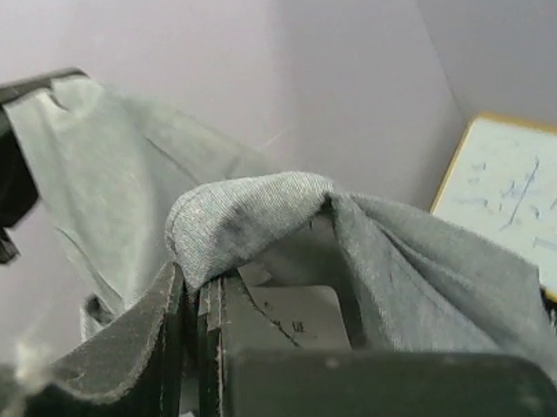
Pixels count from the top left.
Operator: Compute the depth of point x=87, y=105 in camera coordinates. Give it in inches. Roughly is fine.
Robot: 9 in.
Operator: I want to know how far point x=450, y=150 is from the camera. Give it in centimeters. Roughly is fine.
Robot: 95 cm.
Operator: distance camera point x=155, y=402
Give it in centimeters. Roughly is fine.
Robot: 7 cm.
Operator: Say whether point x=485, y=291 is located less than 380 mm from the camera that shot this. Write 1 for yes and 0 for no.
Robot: 1
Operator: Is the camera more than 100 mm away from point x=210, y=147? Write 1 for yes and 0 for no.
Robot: 1
